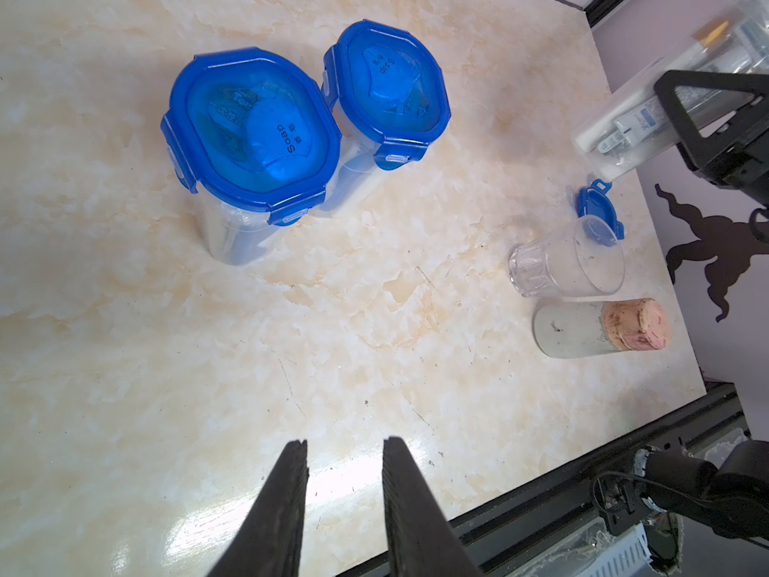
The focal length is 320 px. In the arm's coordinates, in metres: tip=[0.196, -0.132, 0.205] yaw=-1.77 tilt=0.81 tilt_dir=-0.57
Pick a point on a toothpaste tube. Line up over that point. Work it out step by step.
Toothpaste tube: at (640, 120)
Going straight down, the gripper lands at: (258, 403)
Offset right in the picture ~ 0.313 m
Offset up in the picture ~ 0.237 m
Picture right, in the arm's axes = (cos(yaw), sin(yaw)) = (cos(-1.77), sin(-1.77)) = (-0.198, -0.980)
Picture up, in the arm's axes = (-sin(yaw), cos(yaw)) = (0.980, -0.198)
Move = offset right * picture right + offset up * picture up = 0.313 * (-0.198, -0.980) + 0.237 * (0.980, -0.198) = (0.170, -0.354) m
Target = tip + move = (0.196, -0.132) + (0.170, -0.354) = (0.366, -0.486) m
Length of the move = sqrt(0.170**2 + (-0.354)**2) = 0.393 m
Lined up already (within 0.02 m)? 0.393 >= 0.02, so no
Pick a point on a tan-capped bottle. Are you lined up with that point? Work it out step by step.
Tan-capped bottle: at (710, 30)
Going straight down, the gripper lands at: (258, 403)
Offset right in the picture ~ 0.321 m
Offset up in the picture ~ 0.279 m
Picture right, in the arm's axes = (cos(yaw), sin(yaw)) = (cos(-1.77), sin(-1.77)) = (-0.198, -0.980)
Picture up, in the arm's axes = (-sin(yaw), cos(yaw)) = (0.980, -0.198)
Move = offset right * picture right + offset up * picture up = 0.321 * (-0.198, -0.980) + 0.279 * (0.980, -0.198) = (0.210, -0.370) m
Target = tip + move = (0.196, -0.132) + (0.210, -0.370) = (0.406, -0.502) m
Length of the move = sqrt(0.210**2 + (-0.370)**2) = 0.425 m
Lined up (within 0.02 m)? 0.425 >= 0.02, so no
